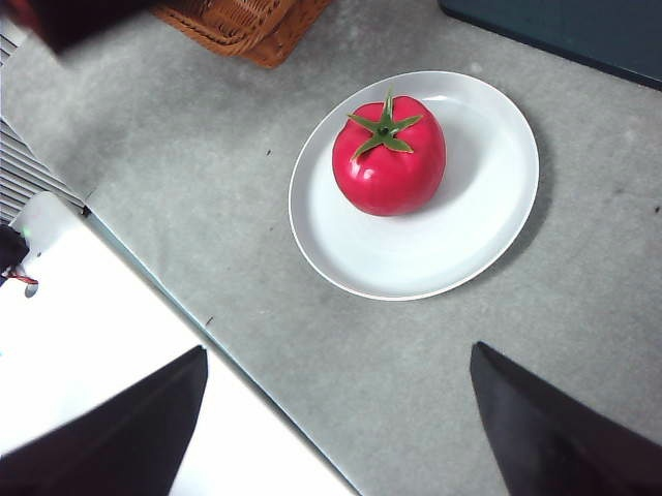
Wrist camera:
1. How much greater is the camera distance to the point at (22, 96) than to the point at (463, 405)?
32.6 centimeters.
2. Using depth, how far is the point at (463, 405) from the point at (386, 398)?
5.1 centimeters.
3. So how far is the point at (434, 49) from the point at (60, 238)?
41.5 centimeters.
4. Of the point at (60, 238) and the point at (386, 398), which lies nearer to the camera?
The point at (386, 398).
5. hey which is further back, the point at (392, 209) or the point at (123, 171)
The point at (123, 171).
6. Tell me how far into the scene the point at (434, 49) sits, measured from the camera.
39.5 centimeters.
